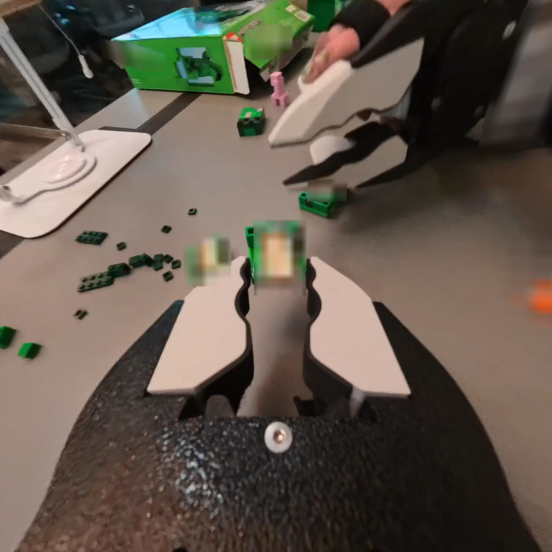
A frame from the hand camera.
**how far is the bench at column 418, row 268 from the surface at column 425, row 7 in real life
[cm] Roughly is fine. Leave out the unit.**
15

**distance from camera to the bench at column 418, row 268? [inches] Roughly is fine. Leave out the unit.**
7

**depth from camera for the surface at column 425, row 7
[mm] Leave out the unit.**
111

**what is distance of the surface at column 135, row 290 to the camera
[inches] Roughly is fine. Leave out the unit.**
8

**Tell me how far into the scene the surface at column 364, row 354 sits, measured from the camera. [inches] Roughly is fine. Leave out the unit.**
3

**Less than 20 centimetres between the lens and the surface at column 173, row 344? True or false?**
True.

